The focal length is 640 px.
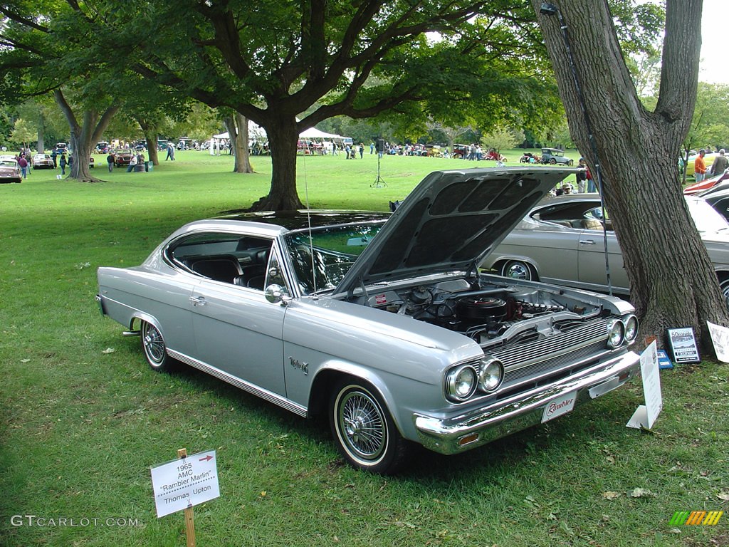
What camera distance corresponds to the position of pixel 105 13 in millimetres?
14586

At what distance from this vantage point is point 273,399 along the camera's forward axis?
177 inches

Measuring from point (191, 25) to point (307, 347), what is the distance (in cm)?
1072

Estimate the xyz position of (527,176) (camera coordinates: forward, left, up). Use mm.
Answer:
(4848, -1234, 737)

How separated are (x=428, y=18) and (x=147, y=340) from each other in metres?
12.0

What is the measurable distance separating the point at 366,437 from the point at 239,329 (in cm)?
133

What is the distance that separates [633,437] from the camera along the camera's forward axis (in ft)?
14.4

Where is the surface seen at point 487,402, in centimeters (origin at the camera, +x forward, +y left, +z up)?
(364, -70, -74)

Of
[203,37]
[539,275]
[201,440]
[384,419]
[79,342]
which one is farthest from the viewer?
[203,37]

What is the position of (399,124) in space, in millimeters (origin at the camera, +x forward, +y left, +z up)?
(20125, -1110, 4699)

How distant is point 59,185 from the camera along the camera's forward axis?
31.4m

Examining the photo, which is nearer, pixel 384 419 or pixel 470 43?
pixel 384 419

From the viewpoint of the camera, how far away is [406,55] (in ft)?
52.2

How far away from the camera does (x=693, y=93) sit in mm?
5949

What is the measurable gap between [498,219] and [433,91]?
11227 millimetres

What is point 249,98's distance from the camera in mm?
15133

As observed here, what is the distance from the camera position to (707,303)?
19.1ft

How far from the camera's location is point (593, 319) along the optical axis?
4535mm

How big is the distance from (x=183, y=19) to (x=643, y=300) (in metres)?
10.5

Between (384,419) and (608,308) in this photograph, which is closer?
(384,419)

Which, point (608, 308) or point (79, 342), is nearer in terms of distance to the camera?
point (608, 308)

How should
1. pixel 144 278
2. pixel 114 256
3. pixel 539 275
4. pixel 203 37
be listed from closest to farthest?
pixel 144 278
pixel 539 275
pixel 114 256
pixel 203 37

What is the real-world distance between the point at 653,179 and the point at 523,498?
3344 millimetres
